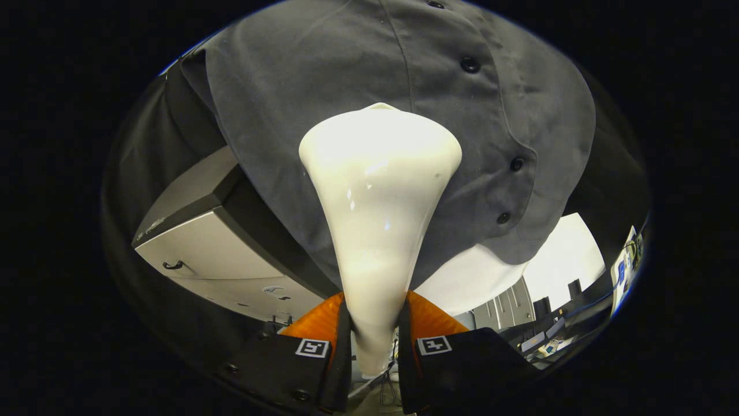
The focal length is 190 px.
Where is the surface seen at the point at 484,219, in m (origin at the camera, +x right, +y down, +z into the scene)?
(0.120, 0.011, 0.180)

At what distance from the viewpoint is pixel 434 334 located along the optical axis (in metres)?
0.073

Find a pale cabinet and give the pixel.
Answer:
(208, 254)

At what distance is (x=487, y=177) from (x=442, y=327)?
150 millimetres

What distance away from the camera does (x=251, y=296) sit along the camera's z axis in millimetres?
336

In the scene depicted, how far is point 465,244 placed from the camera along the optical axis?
7.77 inches

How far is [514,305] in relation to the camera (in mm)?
478

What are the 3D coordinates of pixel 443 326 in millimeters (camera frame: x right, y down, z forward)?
(39, 74, 79)

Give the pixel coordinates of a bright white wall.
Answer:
(560, 260)

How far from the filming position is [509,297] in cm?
54.0

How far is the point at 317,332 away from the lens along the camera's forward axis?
77 millimetres

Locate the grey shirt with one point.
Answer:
[347,75]

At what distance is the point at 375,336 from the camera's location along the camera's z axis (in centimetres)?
10.0

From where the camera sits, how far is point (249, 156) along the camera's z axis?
0.123 meters
